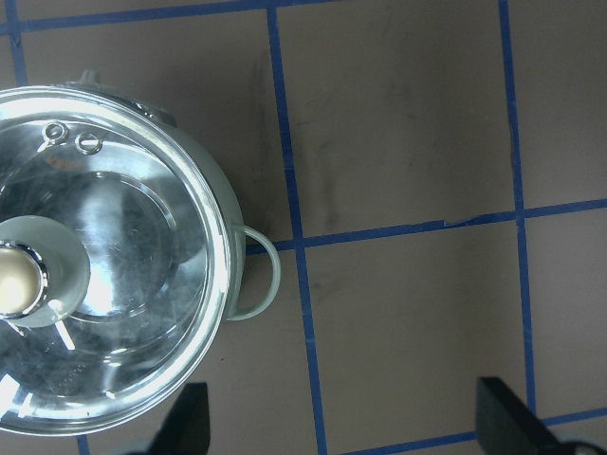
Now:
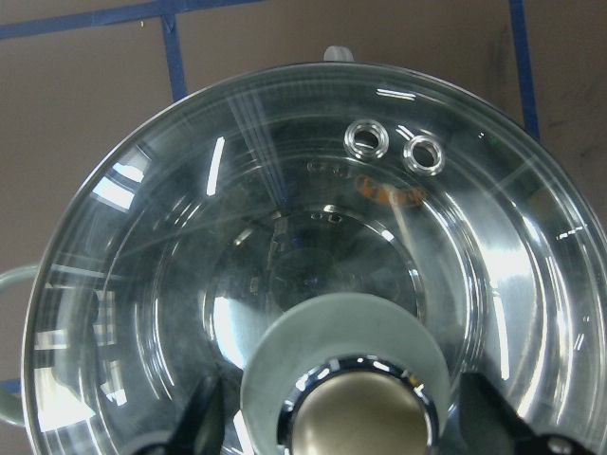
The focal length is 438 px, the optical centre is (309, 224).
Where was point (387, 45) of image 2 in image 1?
[177, 62]
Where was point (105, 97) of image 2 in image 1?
out of view
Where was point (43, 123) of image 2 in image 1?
out of view
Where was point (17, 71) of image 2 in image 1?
out of view
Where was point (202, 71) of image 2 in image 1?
[40, 75]
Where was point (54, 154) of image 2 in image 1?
out of view
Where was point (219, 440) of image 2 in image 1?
on the gripper
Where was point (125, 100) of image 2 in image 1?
out of view
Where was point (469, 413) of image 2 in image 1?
on the gripper
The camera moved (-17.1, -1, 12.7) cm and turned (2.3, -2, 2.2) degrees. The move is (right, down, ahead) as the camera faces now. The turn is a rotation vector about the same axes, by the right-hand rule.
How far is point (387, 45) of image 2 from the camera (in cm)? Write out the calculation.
In image 1: (177, 62)
Lens distortion: small
Corrected for the turn = (177, 62) rotated by (-2.3, 2, -2.2) degrees = (190, 88)
Disparity in x = 190 - 387 = -197 px
Pixels from centre = 190 - 309 = -119 px
Depth = (focal length × move right - pixels from centre × move ahead) / disparity = (438 × (-17.1) - (-119) × 12.7) / (-197) = (-7489.8 - (-1511.3)) / (-197) = -5978.5 / (-197) = 30.3 cm
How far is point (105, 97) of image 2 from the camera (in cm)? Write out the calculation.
In image 1: out of view, so can't triangulate
Depth by eye ≈ 29.5 cm
